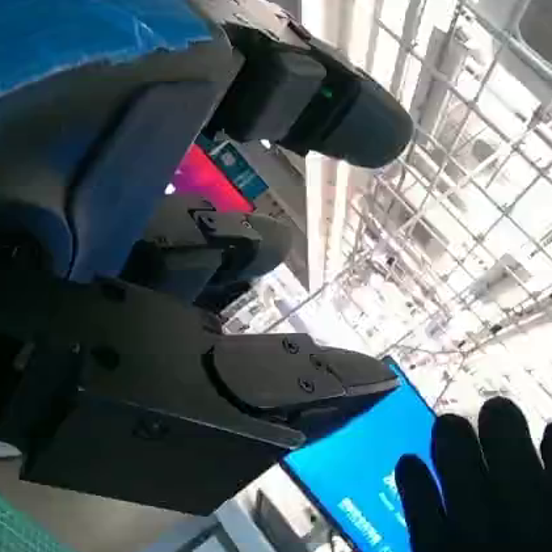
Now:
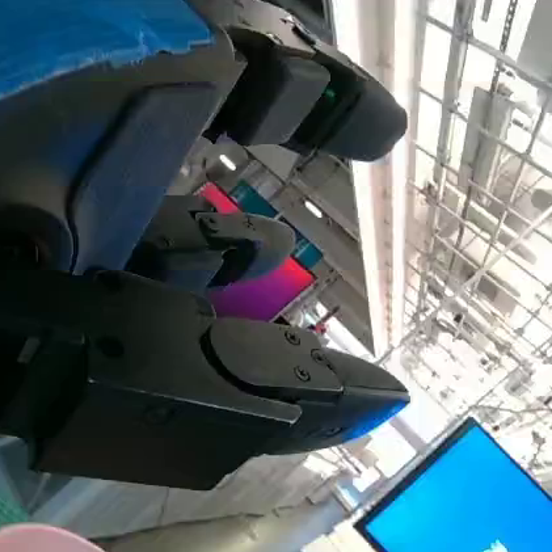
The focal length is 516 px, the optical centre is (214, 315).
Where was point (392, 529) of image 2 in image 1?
[307, 458]
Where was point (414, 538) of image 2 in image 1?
[324, 464]
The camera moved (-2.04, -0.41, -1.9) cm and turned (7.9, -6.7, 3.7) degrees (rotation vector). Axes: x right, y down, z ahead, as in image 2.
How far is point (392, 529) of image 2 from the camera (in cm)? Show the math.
In image 1: (307, 458)
Lens distortion: small
Corrected for the turn = (307, 458) rotated by (-7.9, 6.7, -3.7) degrees = (390, 535)
Parallax in y = 535 − 529 = 6 px, too small to triangulate
Depth ≈ 106.7 cm
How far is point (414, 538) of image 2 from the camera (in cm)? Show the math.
In image 1: (324, 464)
Lens distortion: small
Corrected for the turn = (324, 464) rotated by (-7.9, 6.7, -3.7) degrees = (409, 541)
Parallax in x = 409 − 414 = -5 px, too small to triangulate
Depth ≈ 105.6 cm
